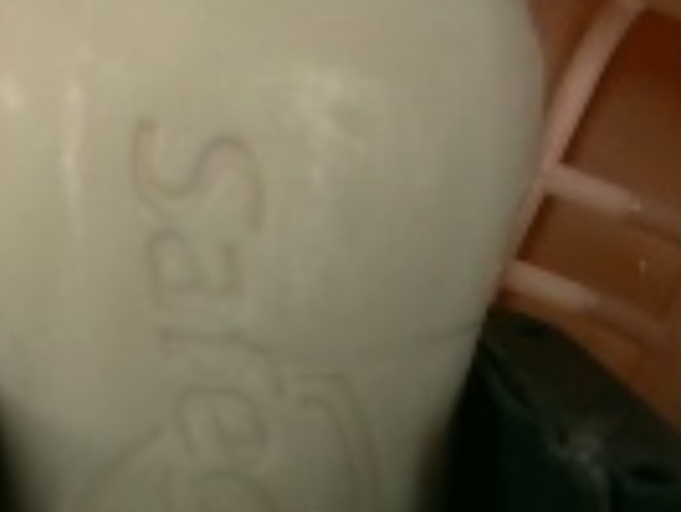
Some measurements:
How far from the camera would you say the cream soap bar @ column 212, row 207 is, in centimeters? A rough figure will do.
7 centimeters
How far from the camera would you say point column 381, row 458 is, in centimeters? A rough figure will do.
8 centimeters
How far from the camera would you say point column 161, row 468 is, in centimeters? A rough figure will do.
7 centimeters
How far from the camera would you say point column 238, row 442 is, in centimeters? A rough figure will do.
7 centimeters
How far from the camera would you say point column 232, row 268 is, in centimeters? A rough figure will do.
7 centimeters
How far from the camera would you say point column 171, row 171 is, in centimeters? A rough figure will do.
7 centimeters
